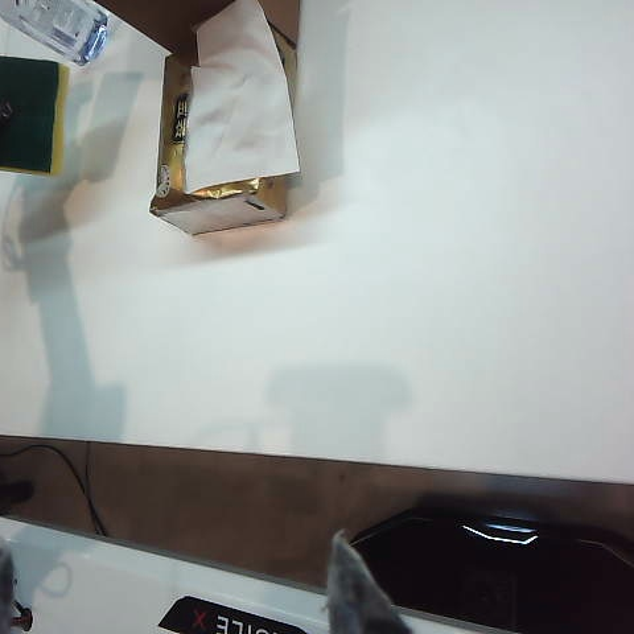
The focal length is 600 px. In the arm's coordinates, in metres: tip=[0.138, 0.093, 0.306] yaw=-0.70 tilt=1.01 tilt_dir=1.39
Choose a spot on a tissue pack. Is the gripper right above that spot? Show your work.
Tissue pack: at (226, 205)
Spot straight below the gripper: (568, 513)
Gap right in the image: about -0.190 m
Gap up in the image: about 0.210 m
Image right, in the arm's axes = (cos(yaw), sin(yaw)) = (cos(-0.70), sin(-0.70)) = (0.765, -0.644)
Image up, in the arm's axes = (-sin(yaw), cos(yaw)) = (0.644, 0.765)
Move = gap right * image right + gap up * image up = -0.190 * (0.765, -0.644) + 0.210 * (0.644, 0.765) = (-0.010, 0.283) m
Target = tip + move = (0.138, 0.093) + (-0.010, 0.283) = (0.128, 0.376) m
Distance to move = sqrt((-0.010)^2 + 0.283^2) = 0.283 m
Lined up (within 0.02 m)? 0.283 >= 0.02, so no
